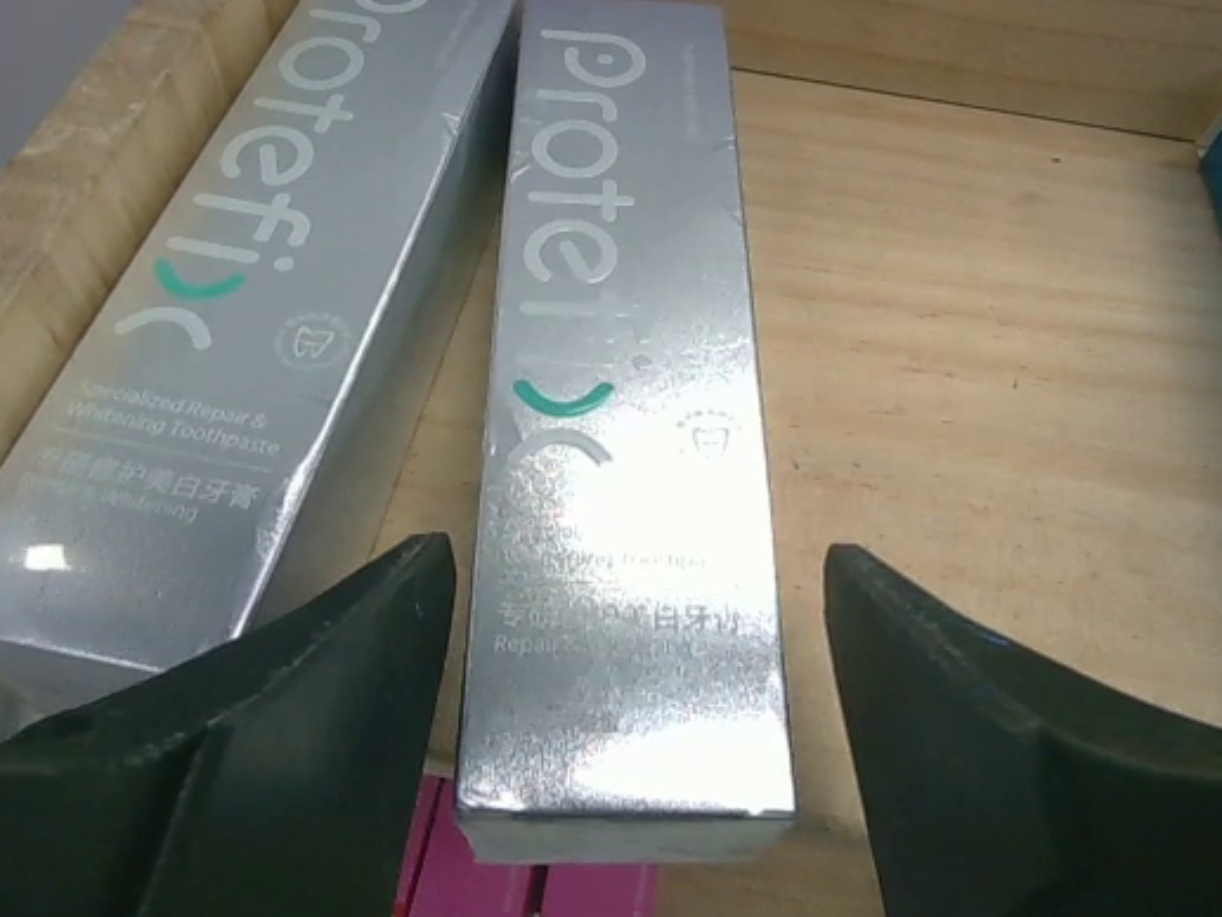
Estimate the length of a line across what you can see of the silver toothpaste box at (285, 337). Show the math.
Real size ≈ 5.3 cm
Edges: (142, 247), (414, 418)
Size in the image = √((414 - 142)² + (418 - 247)²) = 321 px
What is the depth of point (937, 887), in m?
0.092
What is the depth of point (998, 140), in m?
0.240
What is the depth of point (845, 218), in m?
0.221
